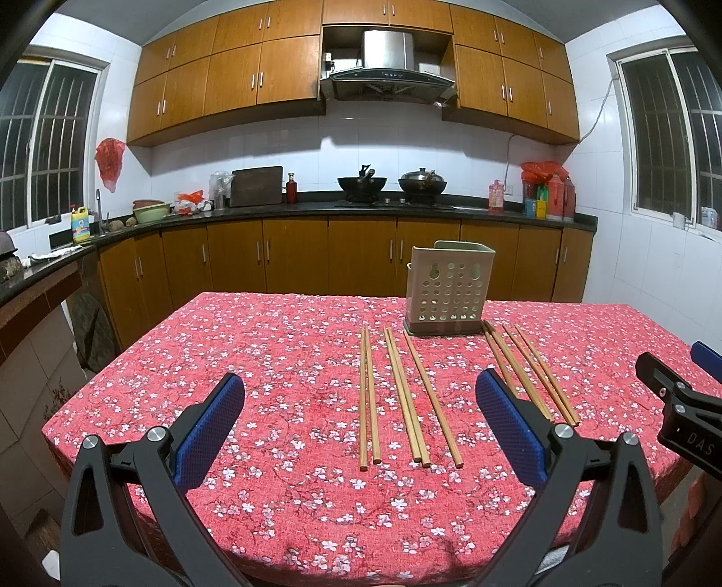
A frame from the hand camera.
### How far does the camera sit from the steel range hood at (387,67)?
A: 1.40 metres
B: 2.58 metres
A

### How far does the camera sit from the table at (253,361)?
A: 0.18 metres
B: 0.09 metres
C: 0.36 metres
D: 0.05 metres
C

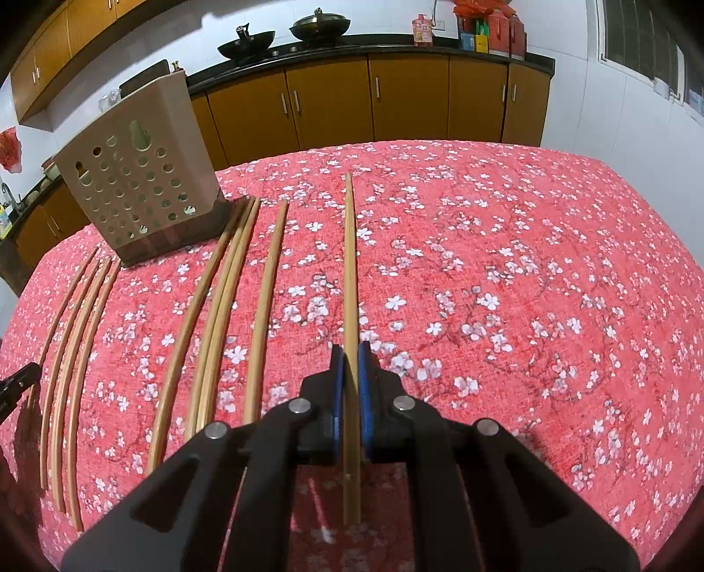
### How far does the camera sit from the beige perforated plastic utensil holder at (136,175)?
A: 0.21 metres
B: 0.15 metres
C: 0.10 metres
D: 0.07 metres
B

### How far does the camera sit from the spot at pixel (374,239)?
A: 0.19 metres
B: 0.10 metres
A

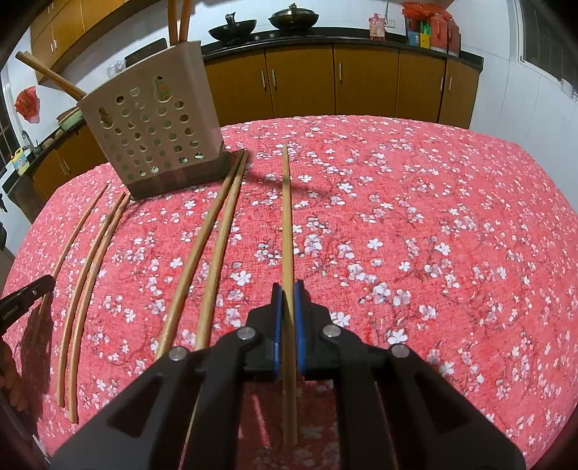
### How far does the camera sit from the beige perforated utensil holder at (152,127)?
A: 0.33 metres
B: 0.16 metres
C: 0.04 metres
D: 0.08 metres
B

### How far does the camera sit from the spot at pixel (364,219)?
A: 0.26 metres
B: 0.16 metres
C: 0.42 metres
B

